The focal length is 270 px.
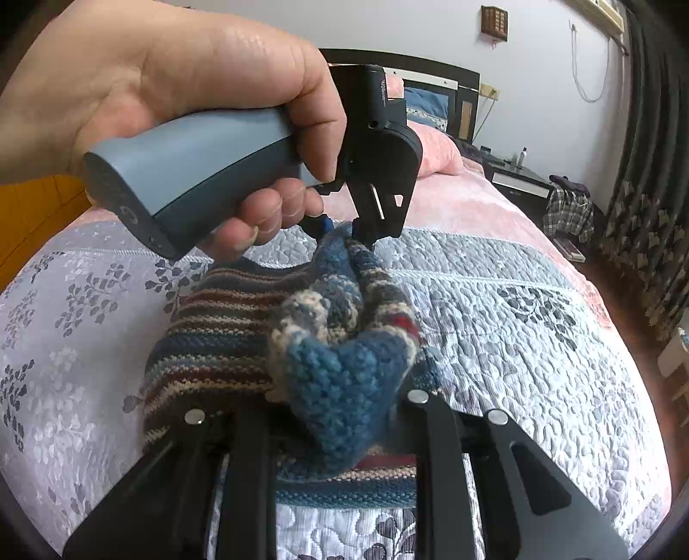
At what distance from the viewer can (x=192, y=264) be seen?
0.394 meters

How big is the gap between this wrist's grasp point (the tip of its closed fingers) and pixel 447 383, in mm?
185

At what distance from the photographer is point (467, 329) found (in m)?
0.322

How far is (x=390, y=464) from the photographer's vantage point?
0.578 ft

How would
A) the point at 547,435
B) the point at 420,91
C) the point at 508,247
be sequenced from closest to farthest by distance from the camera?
1. the point at 547,435
2. the point at 508,247
3. the point at 420,91

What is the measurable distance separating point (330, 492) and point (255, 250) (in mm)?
381

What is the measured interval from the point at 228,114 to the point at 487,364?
338mm

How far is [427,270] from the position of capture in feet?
1.357

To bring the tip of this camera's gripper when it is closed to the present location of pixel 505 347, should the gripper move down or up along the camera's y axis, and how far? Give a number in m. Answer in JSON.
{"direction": "down", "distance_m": 0.049}

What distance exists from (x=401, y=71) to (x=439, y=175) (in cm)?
90.1

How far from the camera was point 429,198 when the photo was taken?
0.670 meters

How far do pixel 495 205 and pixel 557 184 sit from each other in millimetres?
1258

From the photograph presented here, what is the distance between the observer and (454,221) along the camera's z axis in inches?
22.64

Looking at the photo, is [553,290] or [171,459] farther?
[553,290]

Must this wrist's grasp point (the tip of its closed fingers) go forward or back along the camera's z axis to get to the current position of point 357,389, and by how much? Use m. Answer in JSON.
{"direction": "back", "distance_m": 0.060}

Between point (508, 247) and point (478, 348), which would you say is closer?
point (478, 348)

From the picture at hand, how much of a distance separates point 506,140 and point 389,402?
1.986 meters

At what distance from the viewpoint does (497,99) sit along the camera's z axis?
3.976 feet

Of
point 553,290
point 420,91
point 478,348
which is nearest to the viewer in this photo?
point 478,348

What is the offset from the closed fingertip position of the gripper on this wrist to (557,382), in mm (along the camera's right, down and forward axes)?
(282, 96, 122)

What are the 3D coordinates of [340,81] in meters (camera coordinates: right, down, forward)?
(-0.003, -0.102, 0.105)

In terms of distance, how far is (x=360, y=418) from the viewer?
70 mm

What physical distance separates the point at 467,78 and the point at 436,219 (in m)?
1.377

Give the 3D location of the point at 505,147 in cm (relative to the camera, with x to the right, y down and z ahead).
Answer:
(110.8, -94.6, 141.0)

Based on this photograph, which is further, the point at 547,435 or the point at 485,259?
the point at 485,259

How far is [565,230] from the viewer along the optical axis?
145.3 cm

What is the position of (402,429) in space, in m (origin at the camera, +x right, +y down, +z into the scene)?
(0.018, 0.047, 0.074)
